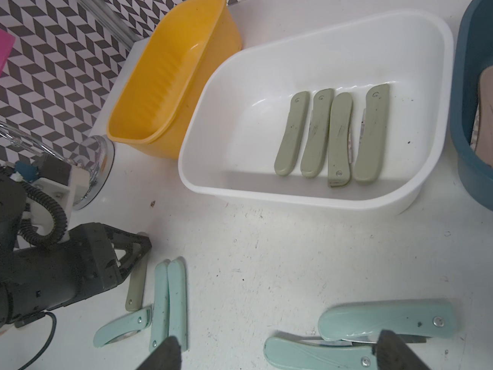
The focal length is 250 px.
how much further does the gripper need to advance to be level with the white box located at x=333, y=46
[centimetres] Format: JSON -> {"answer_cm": 23}
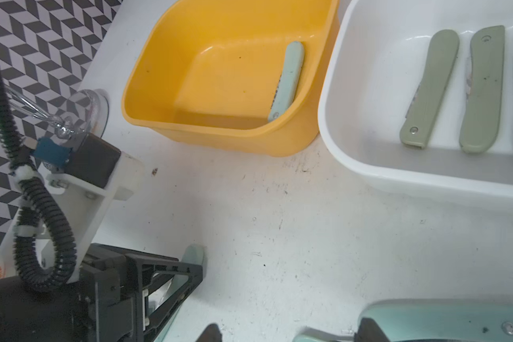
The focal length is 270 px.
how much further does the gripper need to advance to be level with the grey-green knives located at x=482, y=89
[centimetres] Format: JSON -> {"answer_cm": 15}
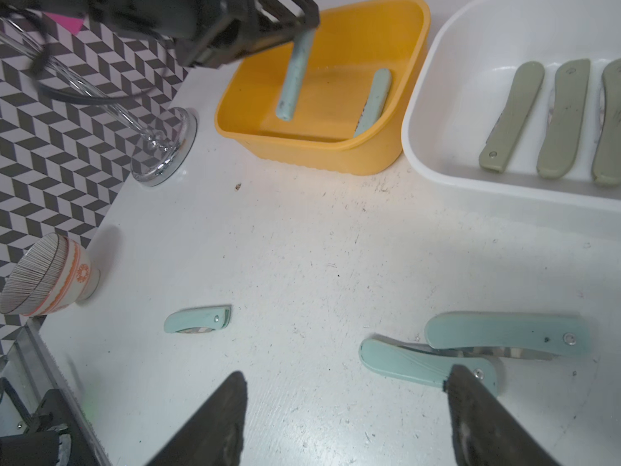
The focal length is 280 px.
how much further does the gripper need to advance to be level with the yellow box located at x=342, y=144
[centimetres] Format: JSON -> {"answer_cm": 19}
